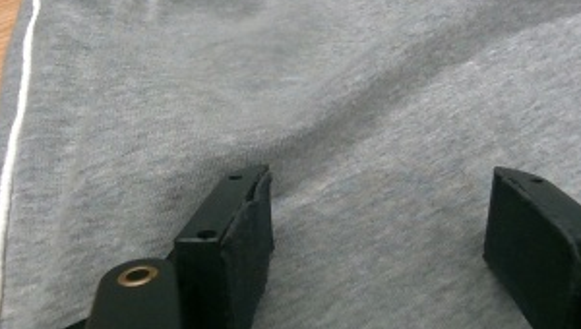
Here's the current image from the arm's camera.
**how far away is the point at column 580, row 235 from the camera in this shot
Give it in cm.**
6.2 cm

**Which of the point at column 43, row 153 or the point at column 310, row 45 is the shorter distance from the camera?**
the point at column 43, row 153

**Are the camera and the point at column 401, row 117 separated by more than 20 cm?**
no

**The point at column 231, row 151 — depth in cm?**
10.6 cm

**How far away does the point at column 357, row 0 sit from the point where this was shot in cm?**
15.6 cm

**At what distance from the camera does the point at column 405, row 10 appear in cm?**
14.9 cm

